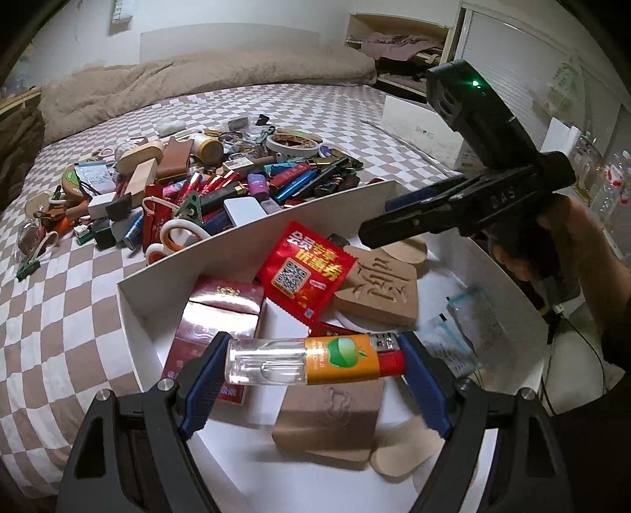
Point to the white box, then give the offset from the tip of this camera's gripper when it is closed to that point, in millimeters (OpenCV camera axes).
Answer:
(134, 316), offset (-129, -2, 9)

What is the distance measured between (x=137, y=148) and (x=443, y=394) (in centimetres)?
45.6

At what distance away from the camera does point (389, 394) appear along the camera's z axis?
0.528ft

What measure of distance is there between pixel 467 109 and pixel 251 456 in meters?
0.26

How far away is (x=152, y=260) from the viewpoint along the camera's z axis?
0.17 metres

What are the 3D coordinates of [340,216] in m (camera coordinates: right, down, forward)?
(0.029, -0.057, 0.251)

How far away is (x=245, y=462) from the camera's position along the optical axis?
0.12 metres

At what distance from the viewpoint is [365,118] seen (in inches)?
27.15

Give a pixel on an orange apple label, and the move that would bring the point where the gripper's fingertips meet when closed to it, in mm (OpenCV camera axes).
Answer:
(316, 361), offset (2, 4, -31)

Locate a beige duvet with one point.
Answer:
(178,79)

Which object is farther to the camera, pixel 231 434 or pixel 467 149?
pixel 467 149

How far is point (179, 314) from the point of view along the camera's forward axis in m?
0.17

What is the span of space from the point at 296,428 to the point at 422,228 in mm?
139

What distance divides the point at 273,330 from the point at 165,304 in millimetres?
89

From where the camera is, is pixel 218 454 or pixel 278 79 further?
pixel 278 79

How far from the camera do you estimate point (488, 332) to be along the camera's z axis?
0.667ft

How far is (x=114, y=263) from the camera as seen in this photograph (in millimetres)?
193

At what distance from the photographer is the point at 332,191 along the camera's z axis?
306 millimetres

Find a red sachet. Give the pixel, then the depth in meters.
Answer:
[306,272], 0.189 meters

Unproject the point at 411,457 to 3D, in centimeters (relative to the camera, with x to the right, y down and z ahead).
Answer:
(6.8, 13.0, 12.1)

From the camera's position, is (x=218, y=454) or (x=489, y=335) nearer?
(x=218, y=454)
